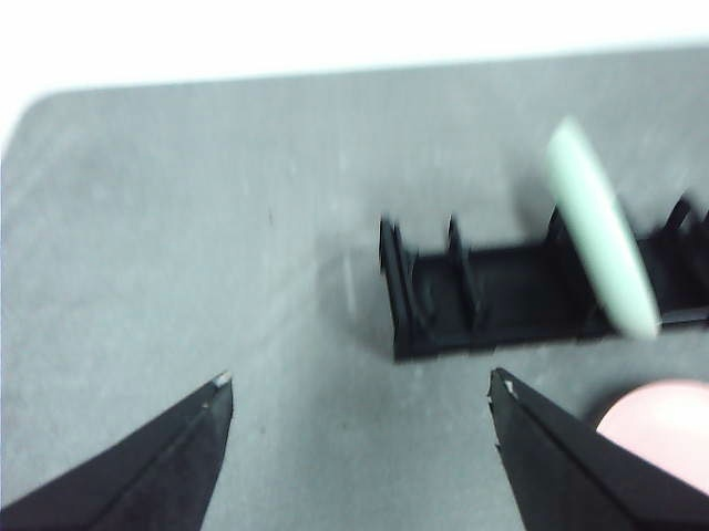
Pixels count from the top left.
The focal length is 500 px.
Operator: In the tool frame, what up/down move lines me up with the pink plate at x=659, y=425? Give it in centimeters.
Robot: 21.3 down
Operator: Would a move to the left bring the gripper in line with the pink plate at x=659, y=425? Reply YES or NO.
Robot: NO.
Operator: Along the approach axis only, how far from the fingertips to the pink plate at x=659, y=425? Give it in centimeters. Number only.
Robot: 25.9
